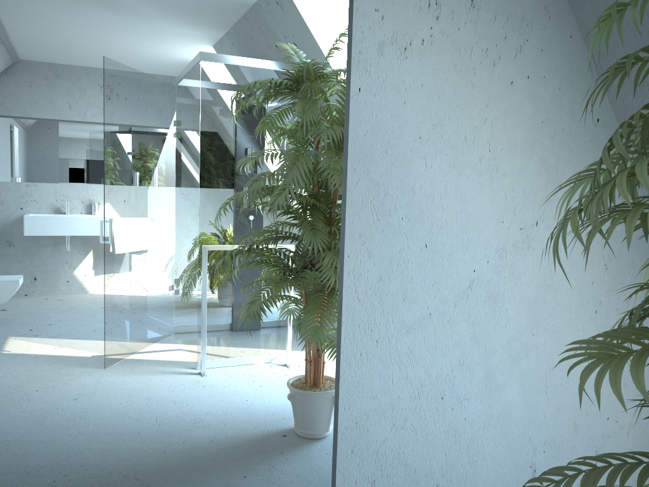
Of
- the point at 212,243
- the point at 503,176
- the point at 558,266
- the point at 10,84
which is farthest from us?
the point at 558,266

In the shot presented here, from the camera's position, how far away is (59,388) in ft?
4.65

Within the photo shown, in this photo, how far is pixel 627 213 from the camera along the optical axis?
0.78 meters

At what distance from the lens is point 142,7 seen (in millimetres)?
1408

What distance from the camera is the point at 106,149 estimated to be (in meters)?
1.41

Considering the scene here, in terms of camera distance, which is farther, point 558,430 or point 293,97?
point 558,430

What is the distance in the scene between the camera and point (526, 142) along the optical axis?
191 cm

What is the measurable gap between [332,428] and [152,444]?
538mm

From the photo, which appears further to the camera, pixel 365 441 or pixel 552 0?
pixel 552 0

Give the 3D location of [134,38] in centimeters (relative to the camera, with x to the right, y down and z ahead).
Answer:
(-48, -51, 141)

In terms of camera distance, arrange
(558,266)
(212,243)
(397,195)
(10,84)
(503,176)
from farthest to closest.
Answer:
(558,266) > (503,176) > (397,195) > (212,243) > (10,84)

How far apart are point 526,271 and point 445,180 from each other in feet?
1.55

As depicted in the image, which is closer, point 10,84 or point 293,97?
point 10,84

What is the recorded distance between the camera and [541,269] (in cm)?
200

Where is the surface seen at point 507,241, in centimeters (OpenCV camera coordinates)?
(63, -1, 192)

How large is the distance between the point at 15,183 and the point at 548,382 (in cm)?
184

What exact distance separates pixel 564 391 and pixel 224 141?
1548 mm

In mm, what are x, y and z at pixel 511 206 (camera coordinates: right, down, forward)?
(636, -126, 1914)

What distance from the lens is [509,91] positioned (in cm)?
186

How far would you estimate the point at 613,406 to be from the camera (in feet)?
7.28

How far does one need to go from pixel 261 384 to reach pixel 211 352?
0.18m

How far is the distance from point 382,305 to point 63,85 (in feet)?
3.51

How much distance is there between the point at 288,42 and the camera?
1566 millimetres
